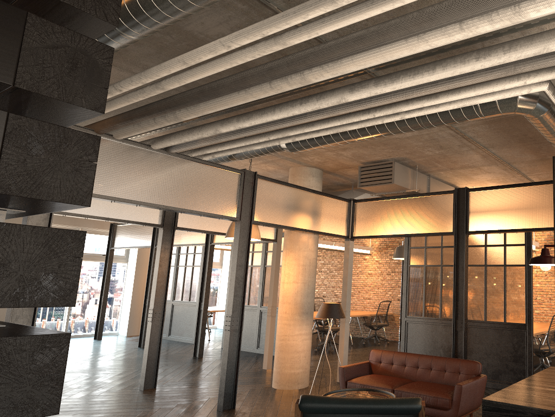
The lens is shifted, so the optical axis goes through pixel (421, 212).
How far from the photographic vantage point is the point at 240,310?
5.28m

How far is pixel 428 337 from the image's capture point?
7210 millimetres

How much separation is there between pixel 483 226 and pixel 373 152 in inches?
67.7

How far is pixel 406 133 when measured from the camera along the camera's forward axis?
506 centimetres

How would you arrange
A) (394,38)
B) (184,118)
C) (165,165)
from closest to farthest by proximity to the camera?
1. (394,38)
2. (184,118)
3. (165,165)

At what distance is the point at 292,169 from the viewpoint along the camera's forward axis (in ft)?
21.7

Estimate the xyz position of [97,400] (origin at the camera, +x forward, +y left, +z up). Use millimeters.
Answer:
(5285, 3775, -2193)

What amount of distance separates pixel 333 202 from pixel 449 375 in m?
3.10

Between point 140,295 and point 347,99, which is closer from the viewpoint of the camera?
point 347,99

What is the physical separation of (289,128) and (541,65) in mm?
2327

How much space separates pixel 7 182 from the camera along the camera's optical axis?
5.16 ft

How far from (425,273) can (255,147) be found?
3.80 meters

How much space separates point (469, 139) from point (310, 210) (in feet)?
8.34

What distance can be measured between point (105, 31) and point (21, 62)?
0.41 m

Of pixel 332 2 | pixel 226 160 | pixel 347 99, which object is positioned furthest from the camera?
pixel 226 160

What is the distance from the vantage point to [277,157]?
242 inches

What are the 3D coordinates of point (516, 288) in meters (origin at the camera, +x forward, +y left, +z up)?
(6.59, -1.40, -1.09)

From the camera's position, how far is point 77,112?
1.84 m

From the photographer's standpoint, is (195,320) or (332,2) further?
(195,320)

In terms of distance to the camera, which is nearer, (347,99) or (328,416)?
(328,416)

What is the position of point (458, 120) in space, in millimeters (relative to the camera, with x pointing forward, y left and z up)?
(3679, -310, 751)

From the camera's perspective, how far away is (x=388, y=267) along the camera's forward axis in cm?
1236

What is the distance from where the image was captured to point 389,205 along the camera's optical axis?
672 centimetres
